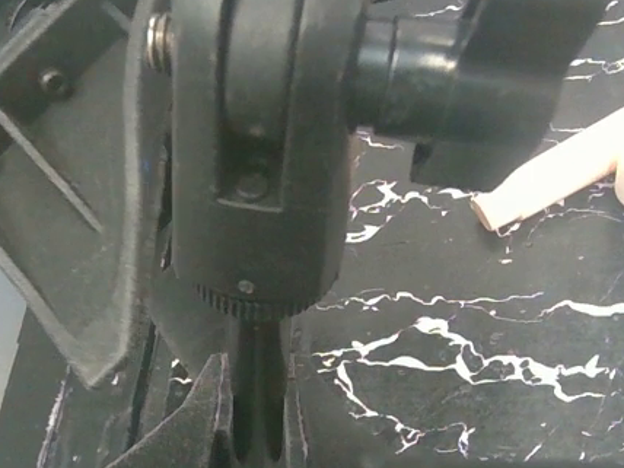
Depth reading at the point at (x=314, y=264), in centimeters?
8.3cm.
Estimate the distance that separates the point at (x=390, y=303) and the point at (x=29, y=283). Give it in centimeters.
30.8cm.
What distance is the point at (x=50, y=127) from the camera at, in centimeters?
16.1cm.
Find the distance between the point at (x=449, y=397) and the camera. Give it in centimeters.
37.9cm.
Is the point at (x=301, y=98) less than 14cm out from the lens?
Yes.
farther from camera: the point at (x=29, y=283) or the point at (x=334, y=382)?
The point at (x=334, y=382).
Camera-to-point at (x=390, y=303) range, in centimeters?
42.4cm.
